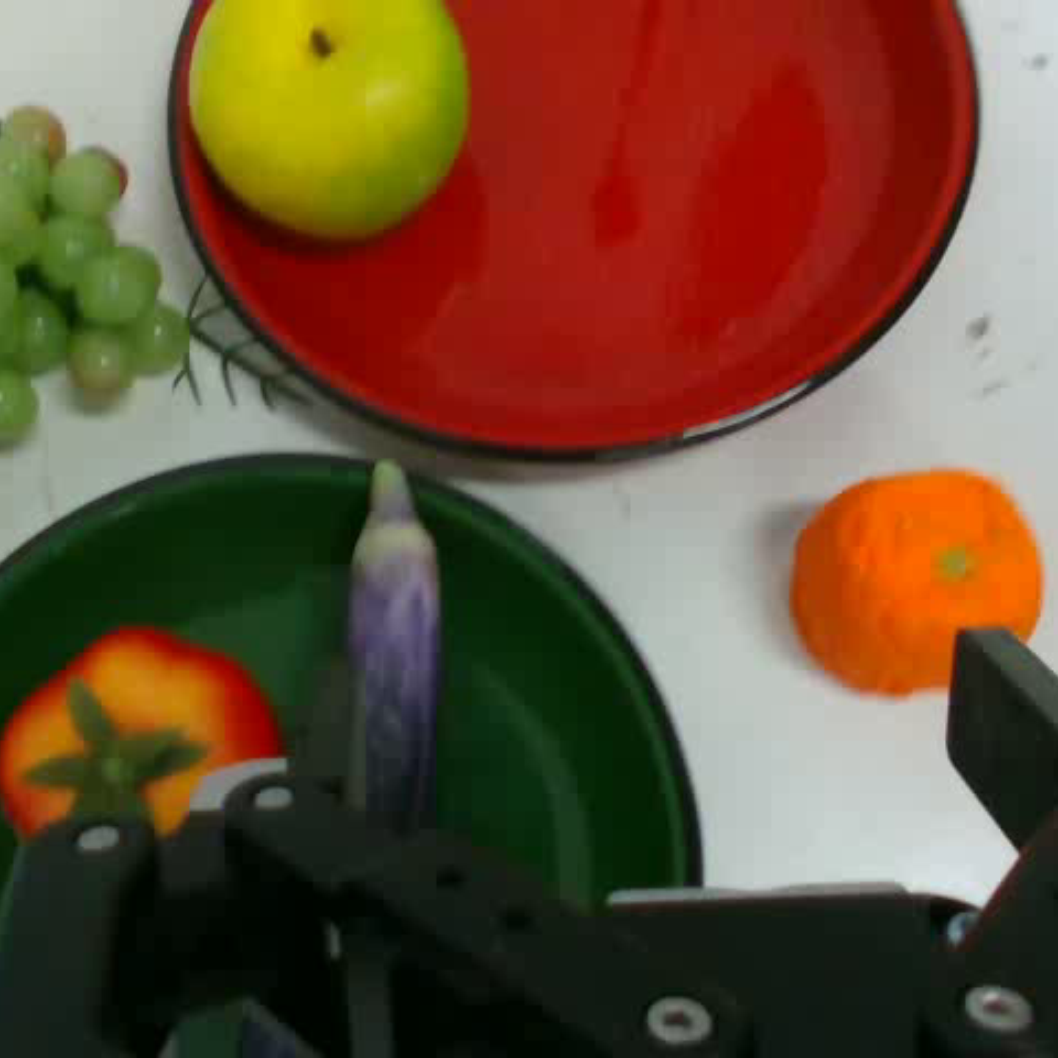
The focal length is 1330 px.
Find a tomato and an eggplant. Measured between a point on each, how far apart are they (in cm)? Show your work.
Tomato: at (131, 715), depth ≈ 32.7 cm
Eggplant: at (395, 640), depth ≈ 34.1 cm
Difference across the image ≈ 6.6 cm
Depth difference = 34.1 - 32.7 = 1.4 cm
Distance = sqrt(difference across the image^2 + depth difference^2) = sqrt(6.6^2 + 1.4^2) = 6.7 cm
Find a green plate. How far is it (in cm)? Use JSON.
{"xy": [591, 730], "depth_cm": 36.2}
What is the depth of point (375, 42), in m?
0.365
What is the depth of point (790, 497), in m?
0.387
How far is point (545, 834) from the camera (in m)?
0.362
